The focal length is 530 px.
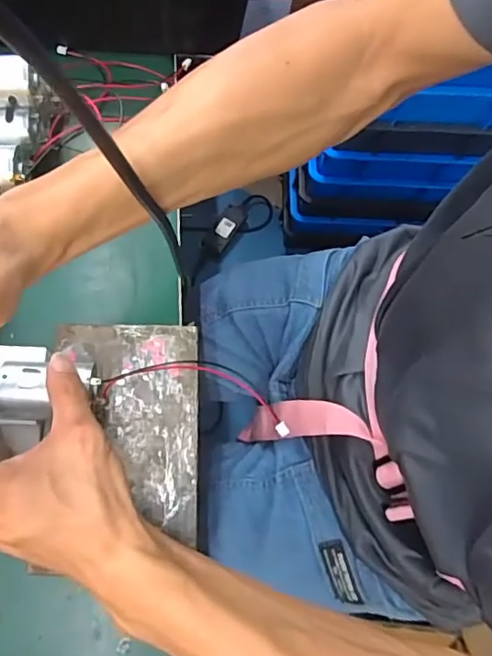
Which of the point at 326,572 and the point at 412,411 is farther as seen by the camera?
the point at 326,572

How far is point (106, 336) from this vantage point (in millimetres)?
366

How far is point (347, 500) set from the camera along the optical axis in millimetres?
497

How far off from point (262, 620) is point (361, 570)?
0.24 m

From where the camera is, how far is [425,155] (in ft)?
2.84

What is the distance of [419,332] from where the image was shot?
367mm

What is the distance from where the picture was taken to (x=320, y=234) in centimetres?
107.4

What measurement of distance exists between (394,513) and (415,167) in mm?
625

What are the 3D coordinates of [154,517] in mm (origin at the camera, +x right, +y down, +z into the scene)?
(-58, 110, 342)

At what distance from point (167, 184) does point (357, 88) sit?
0.12 m

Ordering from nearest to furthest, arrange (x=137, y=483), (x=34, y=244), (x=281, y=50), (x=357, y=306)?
(x=34, y=244)
(x=281, y=50)
(x=137, y=483)
(x=357, y=306)

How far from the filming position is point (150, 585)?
0.900 feet

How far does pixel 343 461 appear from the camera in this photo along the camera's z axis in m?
0.49

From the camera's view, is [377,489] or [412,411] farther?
[377,489]

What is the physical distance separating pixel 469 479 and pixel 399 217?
0.82 meters

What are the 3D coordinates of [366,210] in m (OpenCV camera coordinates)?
(0.236, -0.242, 1.086)

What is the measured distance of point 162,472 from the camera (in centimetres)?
35.0

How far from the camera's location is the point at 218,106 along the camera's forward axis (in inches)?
9.64

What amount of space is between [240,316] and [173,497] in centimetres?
24.4

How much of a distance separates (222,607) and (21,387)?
0.521 feet

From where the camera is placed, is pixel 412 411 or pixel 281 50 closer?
pixel 281 50

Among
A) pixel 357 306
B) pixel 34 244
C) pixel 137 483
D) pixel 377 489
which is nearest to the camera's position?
pixel 34 244

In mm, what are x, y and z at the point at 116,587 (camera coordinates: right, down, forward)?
(-64, 120, 273)
